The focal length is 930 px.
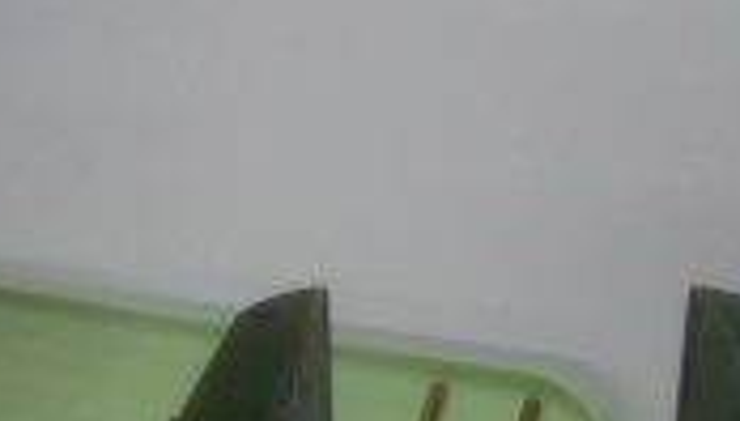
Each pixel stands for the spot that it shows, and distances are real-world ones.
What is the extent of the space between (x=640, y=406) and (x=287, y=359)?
196 mm

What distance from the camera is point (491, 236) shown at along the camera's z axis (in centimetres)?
31.7

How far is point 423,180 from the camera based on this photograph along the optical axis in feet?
1.133

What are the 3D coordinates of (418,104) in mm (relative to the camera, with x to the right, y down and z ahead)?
(20, -41, 366)

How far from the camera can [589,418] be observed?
25.7 cm

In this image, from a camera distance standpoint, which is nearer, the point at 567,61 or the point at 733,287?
the point at 733,287

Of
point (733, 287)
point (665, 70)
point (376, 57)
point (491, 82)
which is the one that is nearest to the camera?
point (733, 287)

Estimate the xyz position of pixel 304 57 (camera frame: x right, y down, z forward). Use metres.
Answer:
(-0.028, -0.066, 0.418)

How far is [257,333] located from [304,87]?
1.056 ft

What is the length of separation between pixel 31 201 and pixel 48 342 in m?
0.092

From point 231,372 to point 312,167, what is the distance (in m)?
0.296

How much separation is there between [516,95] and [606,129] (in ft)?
0.136

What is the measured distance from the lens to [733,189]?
0.911ft

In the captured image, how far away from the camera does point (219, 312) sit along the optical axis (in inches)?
14.34

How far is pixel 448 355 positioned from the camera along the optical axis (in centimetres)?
28.8

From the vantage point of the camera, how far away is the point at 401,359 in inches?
11.76

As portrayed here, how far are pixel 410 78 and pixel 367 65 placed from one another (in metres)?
0.025

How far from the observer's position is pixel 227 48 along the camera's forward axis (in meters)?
0.449

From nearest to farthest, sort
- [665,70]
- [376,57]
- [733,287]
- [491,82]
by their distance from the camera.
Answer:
[733,287] → [665,70] → [491,82] → [376,57]

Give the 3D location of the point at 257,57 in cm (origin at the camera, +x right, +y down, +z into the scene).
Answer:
(-5.1, -6.9, 43.5)

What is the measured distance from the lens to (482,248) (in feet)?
1.036

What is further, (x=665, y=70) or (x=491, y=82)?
(x=491, y=82)
